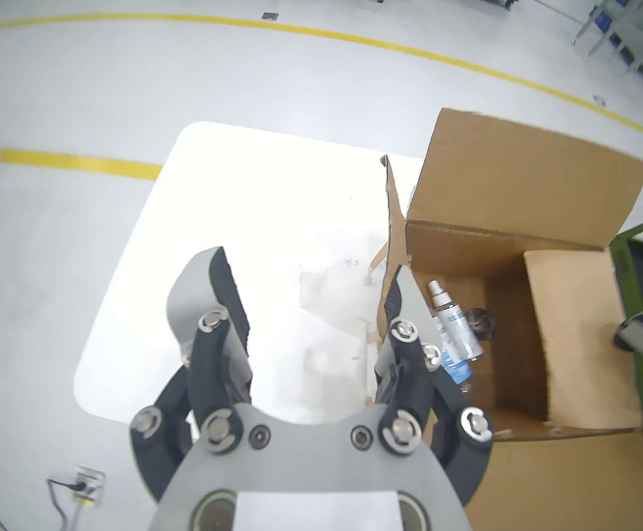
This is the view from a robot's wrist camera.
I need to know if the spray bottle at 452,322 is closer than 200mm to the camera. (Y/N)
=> N.
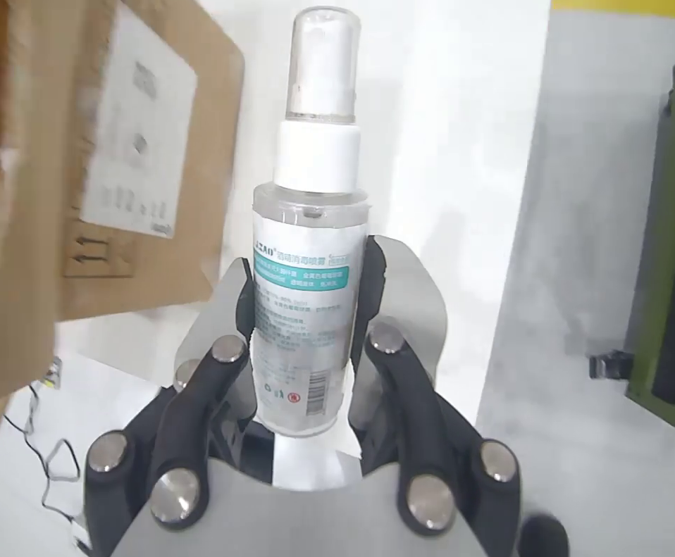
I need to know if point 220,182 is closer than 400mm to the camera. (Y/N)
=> Y.
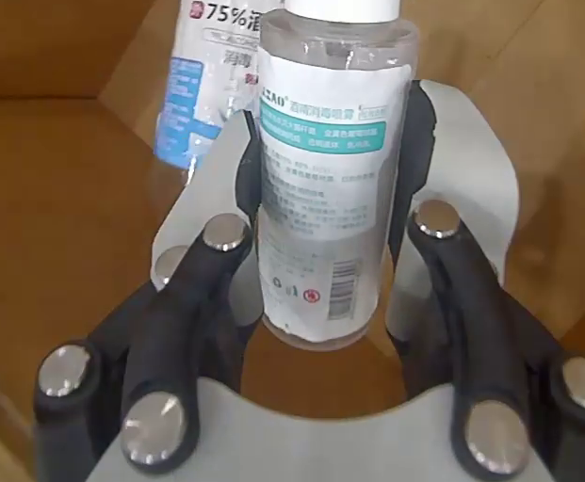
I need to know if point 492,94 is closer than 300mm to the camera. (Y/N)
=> Y.
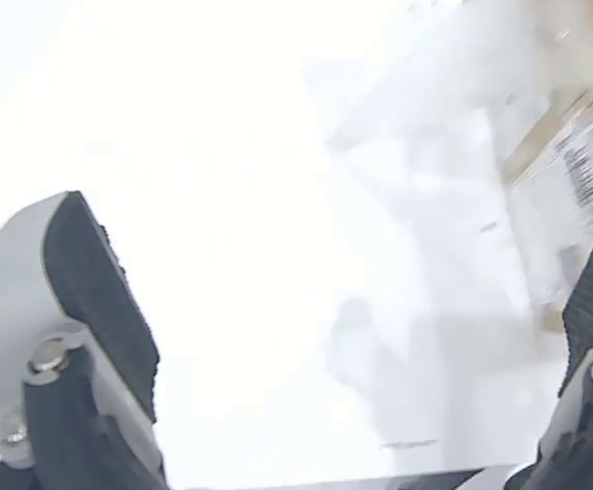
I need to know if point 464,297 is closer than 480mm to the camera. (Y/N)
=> Y.
